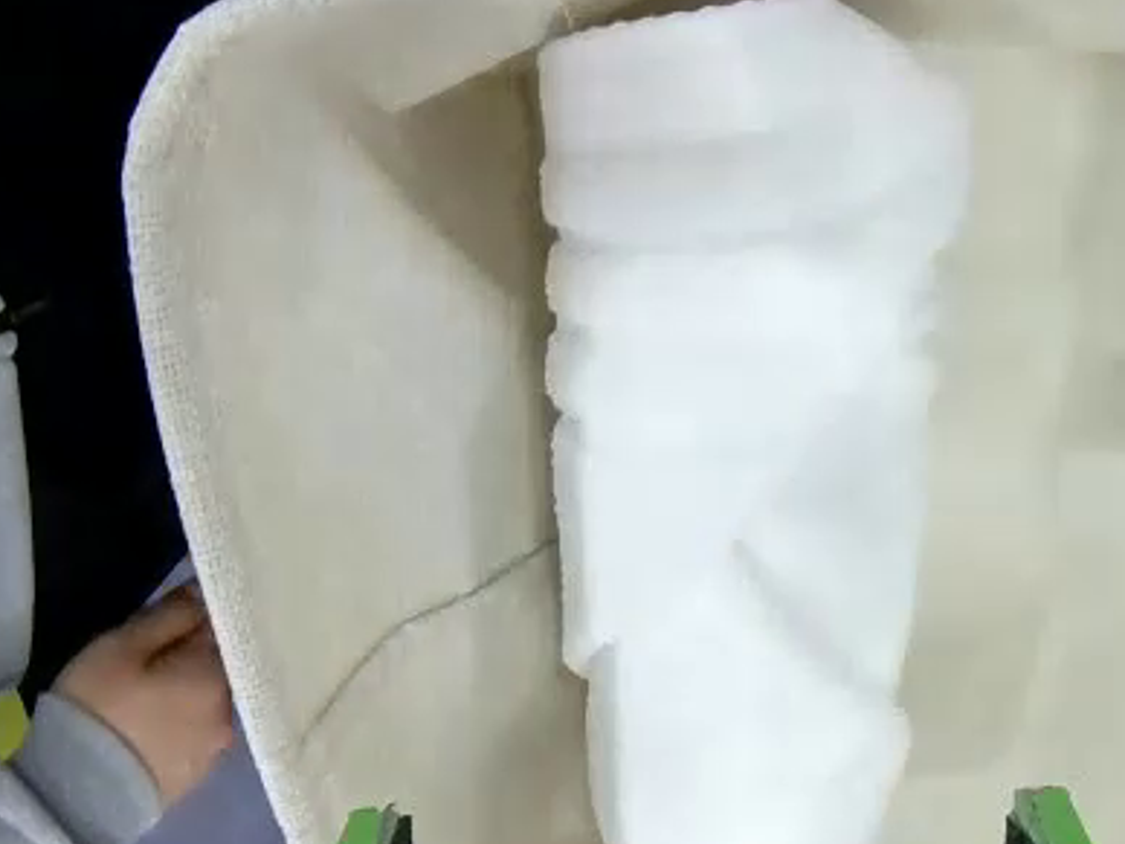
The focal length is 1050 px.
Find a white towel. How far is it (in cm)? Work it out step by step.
Position in the image: (740, 462)
Endpoints: (555, 462), (923, 462)
Size in the image = 923 - 555 = 368 px
True size: about 7.6 cm
Depth = focal length * true size / size in the image = 1050 * 7.6 / 368 = 21.7 cm
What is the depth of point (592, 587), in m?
0.219
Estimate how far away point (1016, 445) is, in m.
0.254
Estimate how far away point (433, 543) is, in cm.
22.5
